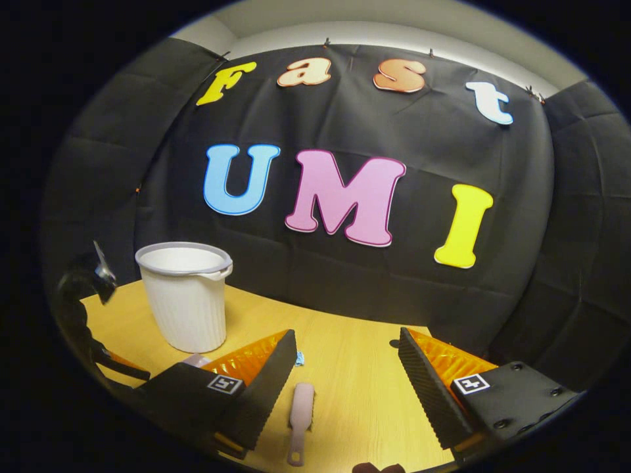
**Question:** Range to the spot at pixel [467, 296]? Report lengths in centimetres. Round it.
**Answer:** 50

**Question:** The spot at pixel [287, 303] is how far from the spot at pixel [315, 323]? Report lengths in centimetres. Round it.
**Answer:** 13

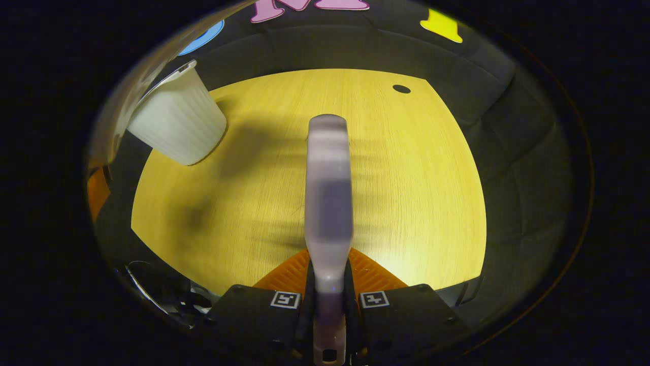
**Question:** Range to the spot at pixel [355, 162]? Report lengths in centimetres. Round it.
**Answer:** 24

**Question:** The spot at pixel [282, 190] is how far from the spot at pixel [355, 162]? Report lengths in centimetres. Round it.
**Answer:** 12

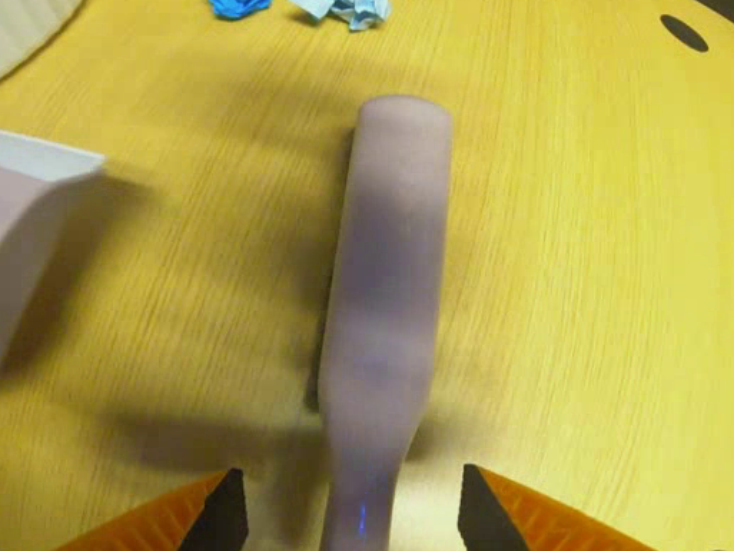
**Question:** Range to the spot at pixel [279, 434]? Report lengths in centimetres. Round it.
**Answer:** 14

**Question:** The spot at pixel [518, 39] is how far from the spot at pixel [322, 186]? Report lengths in centimetres. Round it.
**Answer:** 15

